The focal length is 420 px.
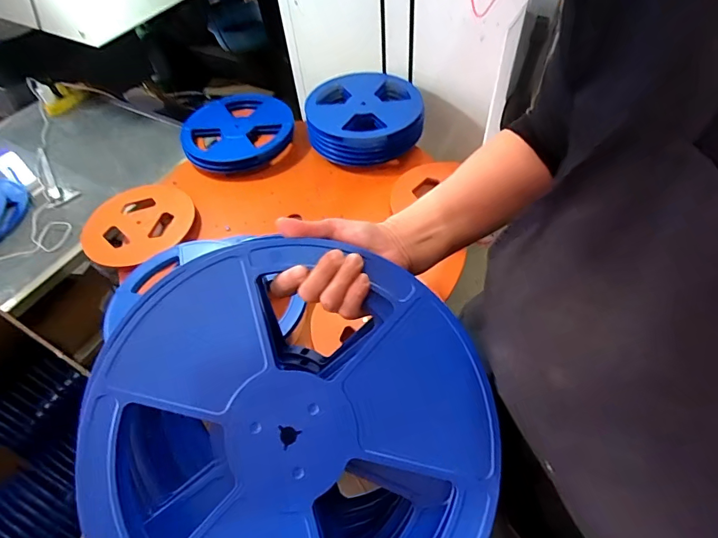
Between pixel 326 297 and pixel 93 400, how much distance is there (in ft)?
0.676

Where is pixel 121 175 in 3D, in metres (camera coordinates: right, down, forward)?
(-0.834, -0.329, 1.472)

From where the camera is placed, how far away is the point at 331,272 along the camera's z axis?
0.360 m

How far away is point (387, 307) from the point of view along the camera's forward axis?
1.196 feet

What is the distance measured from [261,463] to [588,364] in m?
0.248

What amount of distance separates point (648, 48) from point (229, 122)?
116.8cm

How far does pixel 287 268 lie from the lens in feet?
1.228

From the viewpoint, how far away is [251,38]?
204.5 centimetres

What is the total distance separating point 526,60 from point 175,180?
2.966ft

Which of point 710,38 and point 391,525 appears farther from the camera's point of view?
point 391,525

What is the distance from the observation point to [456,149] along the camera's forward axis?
1.260m

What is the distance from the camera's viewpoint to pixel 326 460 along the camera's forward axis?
32.8 centimetres

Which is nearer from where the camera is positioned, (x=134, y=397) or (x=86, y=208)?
(x=134, y=397)

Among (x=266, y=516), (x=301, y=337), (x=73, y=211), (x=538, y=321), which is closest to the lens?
(x=538, y=321)

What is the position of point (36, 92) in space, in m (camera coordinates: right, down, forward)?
(-1.096, -0.599, 1.424)

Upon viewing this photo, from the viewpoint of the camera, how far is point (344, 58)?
1.518 meters

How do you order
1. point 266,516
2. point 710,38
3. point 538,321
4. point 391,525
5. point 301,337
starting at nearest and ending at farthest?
1. point 710,38
2. point 538,321
3. point 266,516
4. point 391,525
5. point 301,337

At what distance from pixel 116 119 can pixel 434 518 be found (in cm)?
155.0

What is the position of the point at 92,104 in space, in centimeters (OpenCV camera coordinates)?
(-94.8, -58.7, 149.4)

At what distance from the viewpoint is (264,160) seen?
1.139 m

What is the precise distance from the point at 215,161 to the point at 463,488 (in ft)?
3.369

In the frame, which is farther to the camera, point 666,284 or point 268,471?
point 268,471

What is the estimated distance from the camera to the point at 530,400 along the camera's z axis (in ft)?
0.850
